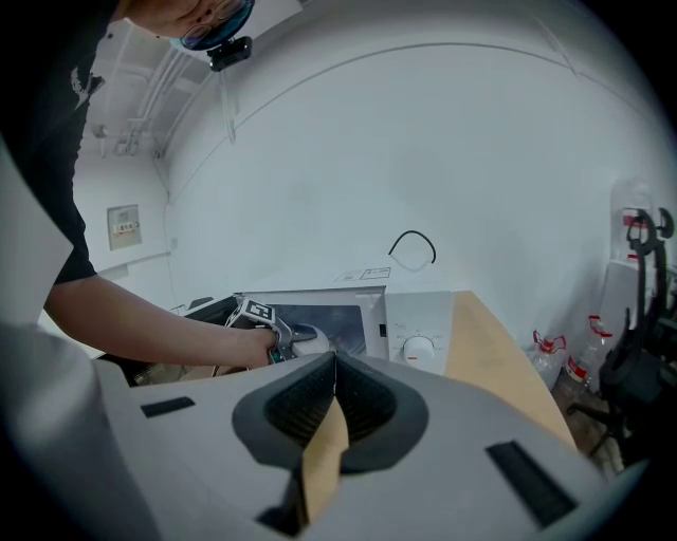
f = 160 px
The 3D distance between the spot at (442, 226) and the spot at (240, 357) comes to 77 cm.
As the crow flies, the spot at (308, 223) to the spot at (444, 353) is 78 cm.
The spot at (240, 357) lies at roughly 20 cm from the camera.
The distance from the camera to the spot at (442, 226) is 59 cm.
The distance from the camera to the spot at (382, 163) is 61 cm.
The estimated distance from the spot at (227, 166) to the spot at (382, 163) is 110 cm.
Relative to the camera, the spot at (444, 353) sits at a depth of 16 cm.
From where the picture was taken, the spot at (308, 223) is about 80 cm away.
